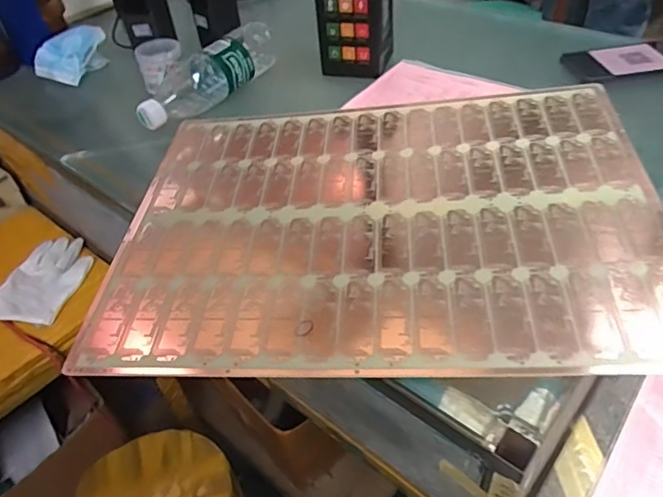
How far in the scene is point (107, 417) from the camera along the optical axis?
0.861m

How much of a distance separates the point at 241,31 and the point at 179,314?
1.516ft

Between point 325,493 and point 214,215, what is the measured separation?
0.624 metres

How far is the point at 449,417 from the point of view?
1.246 ft

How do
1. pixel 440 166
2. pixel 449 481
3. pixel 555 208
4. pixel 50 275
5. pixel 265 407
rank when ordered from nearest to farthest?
pixel 449 481 → pixel 555 208 → pixel 440 166 → pixel 50 275 → pixel 265 407

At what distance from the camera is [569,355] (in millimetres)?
388

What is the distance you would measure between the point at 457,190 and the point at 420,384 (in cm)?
20.9

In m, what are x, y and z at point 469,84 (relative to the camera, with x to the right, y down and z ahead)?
(0.180, -0.214, 0.697)

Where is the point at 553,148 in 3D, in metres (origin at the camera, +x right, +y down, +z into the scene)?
(0.225, -0.101, 0.542)

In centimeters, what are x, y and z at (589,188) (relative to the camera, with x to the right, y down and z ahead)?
(24.0, -5.6, 49.7)

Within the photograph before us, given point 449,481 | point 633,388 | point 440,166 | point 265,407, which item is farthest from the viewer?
point 265,407

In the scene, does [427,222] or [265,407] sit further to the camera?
[265,407]

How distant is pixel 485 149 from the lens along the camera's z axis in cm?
55.7

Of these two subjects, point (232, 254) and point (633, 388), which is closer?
point (232, 254)

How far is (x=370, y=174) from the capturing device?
0.559m

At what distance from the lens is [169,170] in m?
0.619

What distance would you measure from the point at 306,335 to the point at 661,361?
0.257 meters

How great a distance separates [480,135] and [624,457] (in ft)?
1.250

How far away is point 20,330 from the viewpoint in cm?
68.6

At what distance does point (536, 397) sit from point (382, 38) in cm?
50.8

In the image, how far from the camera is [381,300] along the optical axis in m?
0.446

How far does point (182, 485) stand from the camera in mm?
763
